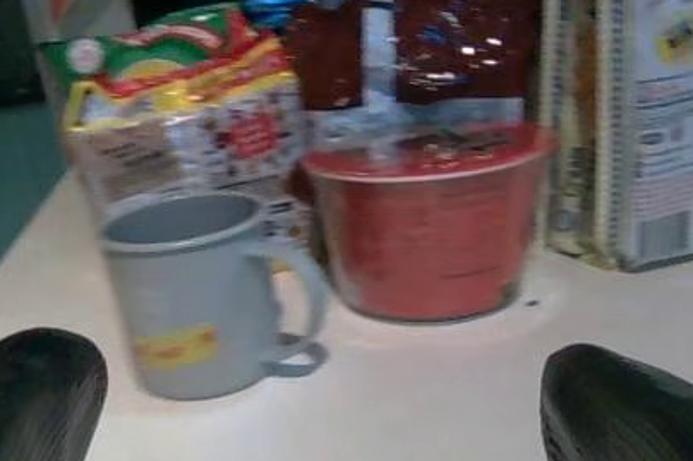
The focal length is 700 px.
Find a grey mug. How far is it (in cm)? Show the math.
Pixel: (187, 257)
Edges: (124, 315), (314, 265)
Apparent size = sqrt((314 - 124)^2 + (315 - 265)^2) = 196 px
True size ≈ 8.9 cm
Depth = focal length * true size / apparent size = 700 * 8.9 / 196 = 31.8 cm
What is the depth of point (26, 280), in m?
0.51
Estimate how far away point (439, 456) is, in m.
0.26
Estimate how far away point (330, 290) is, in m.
0.42
